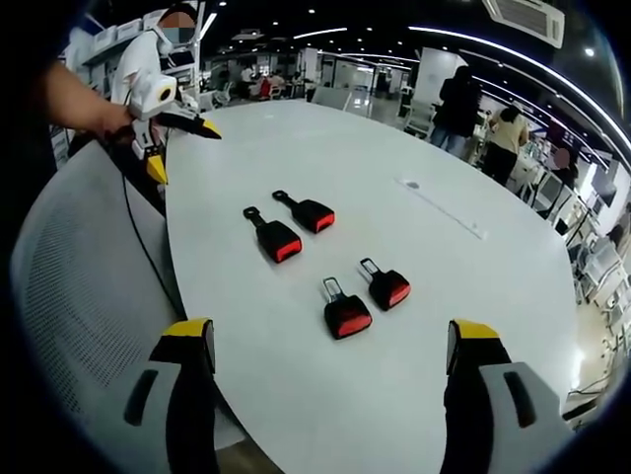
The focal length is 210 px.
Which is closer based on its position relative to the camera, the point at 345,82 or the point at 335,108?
the point at 335,108

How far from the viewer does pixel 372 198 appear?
0.51 m

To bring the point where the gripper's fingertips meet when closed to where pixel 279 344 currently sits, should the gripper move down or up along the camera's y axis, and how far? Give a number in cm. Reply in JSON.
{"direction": "down", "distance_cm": 7.5}

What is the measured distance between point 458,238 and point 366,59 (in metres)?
6.11

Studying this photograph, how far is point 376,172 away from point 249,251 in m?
0.47

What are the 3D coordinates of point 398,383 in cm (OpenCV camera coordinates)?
(9.8, 18.8, 20.6)

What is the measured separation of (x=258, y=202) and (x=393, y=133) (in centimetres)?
99.6

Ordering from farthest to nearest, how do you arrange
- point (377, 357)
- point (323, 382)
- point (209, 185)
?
1. point (209, 185)
2. point (377, 357)
3. point (323, 382)

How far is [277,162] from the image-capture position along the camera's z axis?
615 millimetres

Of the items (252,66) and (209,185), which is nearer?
(209,185)

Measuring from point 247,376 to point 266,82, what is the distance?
545.9 centimetres

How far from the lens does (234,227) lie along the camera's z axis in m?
0.38

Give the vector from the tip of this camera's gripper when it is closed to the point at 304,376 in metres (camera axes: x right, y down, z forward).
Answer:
(-0.026, 0.105, 0.084)

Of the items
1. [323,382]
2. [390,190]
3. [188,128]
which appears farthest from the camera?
[390,190]

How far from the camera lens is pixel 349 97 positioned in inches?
51.38

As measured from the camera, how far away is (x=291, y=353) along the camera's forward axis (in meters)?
0.23

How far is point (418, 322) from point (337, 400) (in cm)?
16.5

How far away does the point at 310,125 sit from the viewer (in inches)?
38.43

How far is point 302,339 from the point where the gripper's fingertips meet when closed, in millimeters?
143

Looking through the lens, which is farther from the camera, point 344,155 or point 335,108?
point 335,108

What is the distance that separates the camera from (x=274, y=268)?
1.068ft

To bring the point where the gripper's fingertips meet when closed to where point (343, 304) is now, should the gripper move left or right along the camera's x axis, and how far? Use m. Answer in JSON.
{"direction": "right", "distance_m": 0.024}

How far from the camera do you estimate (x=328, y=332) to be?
0.26 m

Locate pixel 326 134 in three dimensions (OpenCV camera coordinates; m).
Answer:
(0.021, -0.463, 0.877)

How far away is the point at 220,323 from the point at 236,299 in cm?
4.4

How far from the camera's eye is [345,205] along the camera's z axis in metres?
0.47

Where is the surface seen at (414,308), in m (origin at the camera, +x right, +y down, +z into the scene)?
(0.144, 0.113, 0.292)
